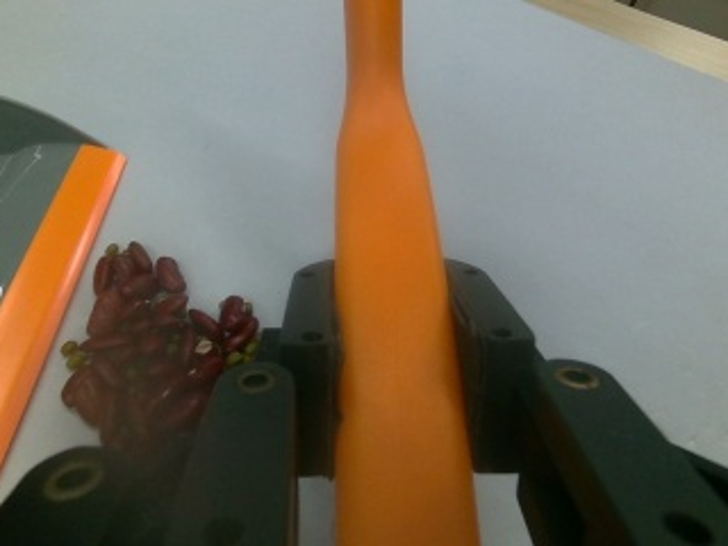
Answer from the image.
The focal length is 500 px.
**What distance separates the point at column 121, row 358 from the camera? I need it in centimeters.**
14.2 centimeters

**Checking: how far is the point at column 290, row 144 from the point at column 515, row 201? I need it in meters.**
0.099 meters

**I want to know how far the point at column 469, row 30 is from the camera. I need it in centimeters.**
28.6 centimeters

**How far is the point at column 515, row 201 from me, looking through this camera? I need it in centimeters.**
21.0 centimeters

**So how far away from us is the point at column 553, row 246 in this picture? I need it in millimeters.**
198 millimeters

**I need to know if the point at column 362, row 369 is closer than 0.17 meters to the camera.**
yes

